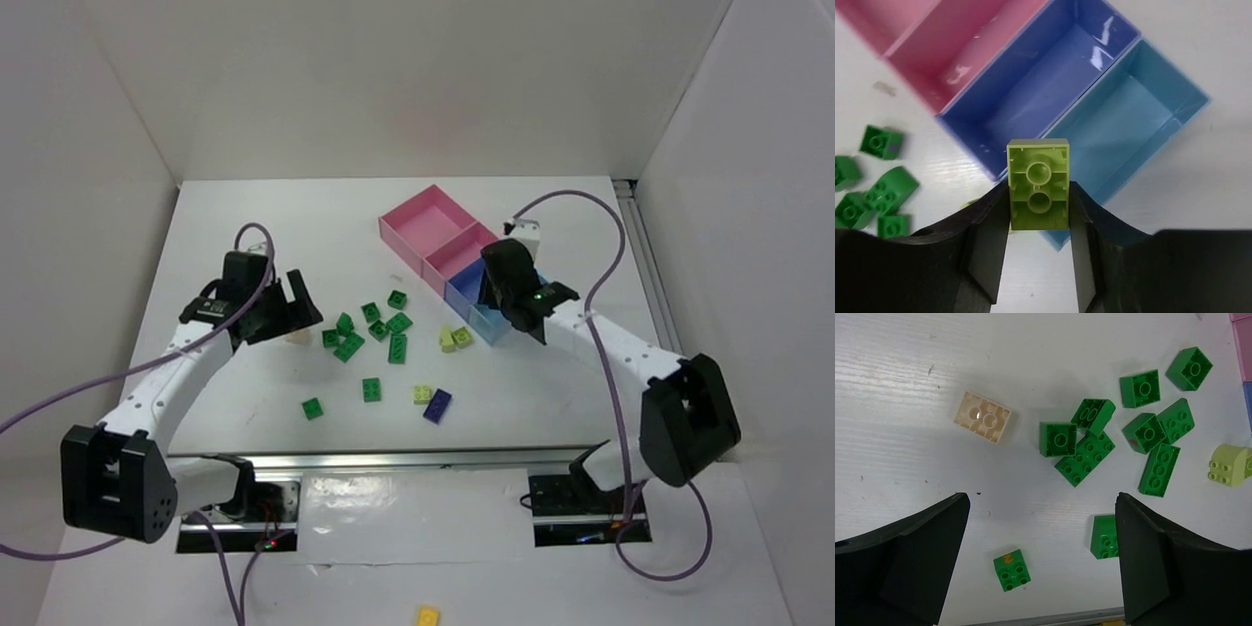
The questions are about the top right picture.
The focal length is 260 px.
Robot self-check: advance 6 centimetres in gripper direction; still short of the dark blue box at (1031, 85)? Yep
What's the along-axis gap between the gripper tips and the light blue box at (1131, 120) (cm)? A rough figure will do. 12
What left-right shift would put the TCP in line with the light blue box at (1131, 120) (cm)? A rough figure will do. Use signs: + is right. +9
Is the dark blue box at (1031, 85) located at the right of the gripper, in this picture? Nope
